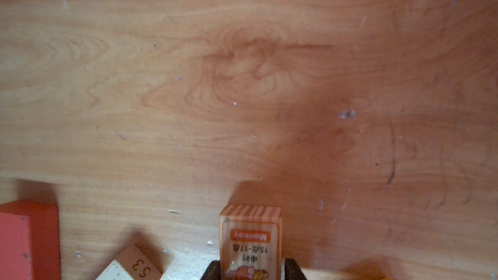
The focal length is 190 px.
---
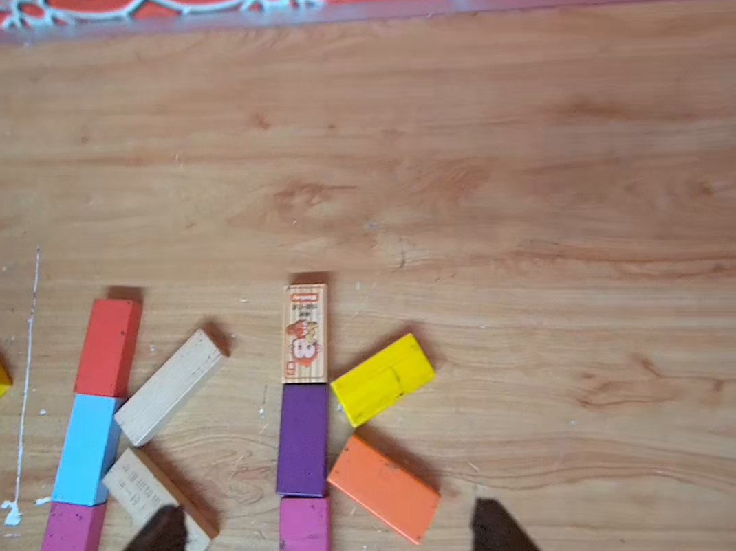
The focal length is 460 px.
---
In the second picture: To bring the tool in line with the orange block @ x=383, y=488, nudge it right.
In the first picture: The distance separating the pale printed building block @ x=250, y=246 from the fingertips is 17 millimeters.
